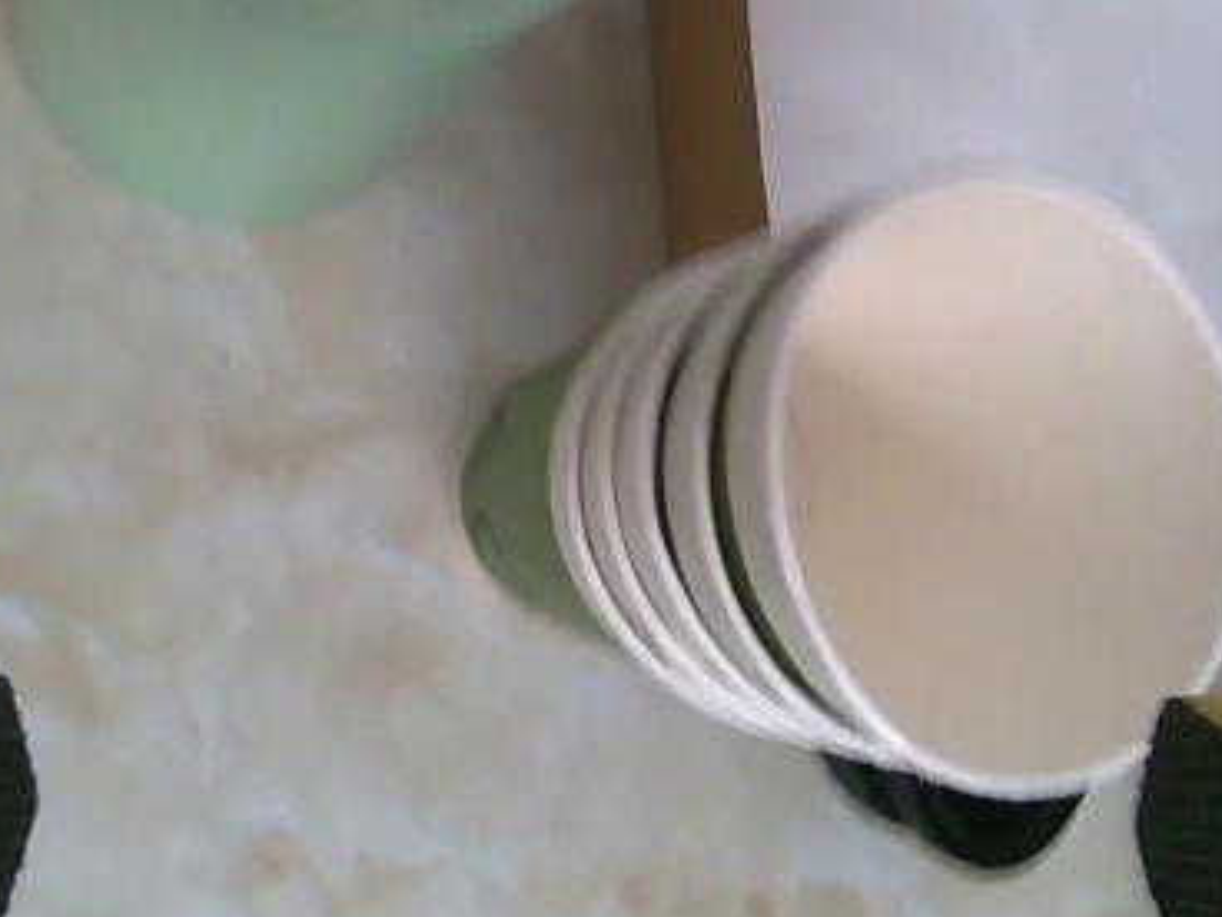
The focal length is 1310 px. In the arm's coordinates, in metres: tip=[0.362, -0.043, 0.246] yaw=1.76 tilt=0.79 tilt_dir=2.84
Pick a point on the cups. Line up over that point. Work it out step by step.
Cups: at (931, 463)
Spot straight below the gripper: (148, 624)
Offset right in the image ≈ 0.111 m
Offset up in the image ≈ 0.031 m
Image right, in the arm's axes = (cos(yaw), sin(yaw)) = (cos(1.76), sin(1.76)) = (-0.188, 0.982)
Image up, in the arm's axes = (-sin(yaw), cos(yaw)) = (-0.982, -0.188)
Move = offset right × image right + offset up × image up = 0.111 × (-0.188, 0.982) + 0.031 × (-0.982, -0.188) = (-0.051, 0.103) m
New position = tip + move = (0.362, -0.043) + (-0.051, 0.103) = (0.311, 0.060) m
Distance to move = √((-0.051)² + 0.103²) = 0.115 m
Already lined up (within 0.02 m)? 0.115 ≥ 0.02, so no
